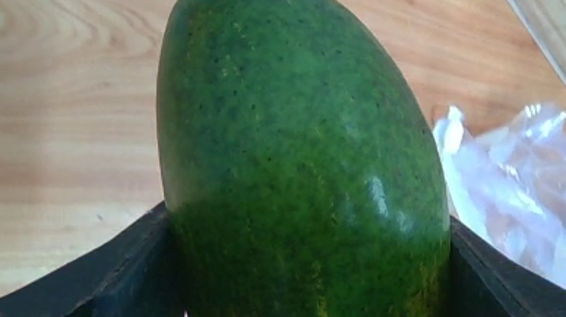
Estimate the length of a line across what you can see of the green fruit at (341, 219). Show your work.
Real size ≈ 5.3 cm
Endpoints: (181, 250), (445, 199)
Apparent size = √((445 − 181)² + (250 − 199)²) = 269 px
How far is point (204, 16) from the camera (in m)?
0.11
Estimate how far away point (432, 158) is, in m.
0.12
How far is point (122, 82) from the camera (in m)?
0.27
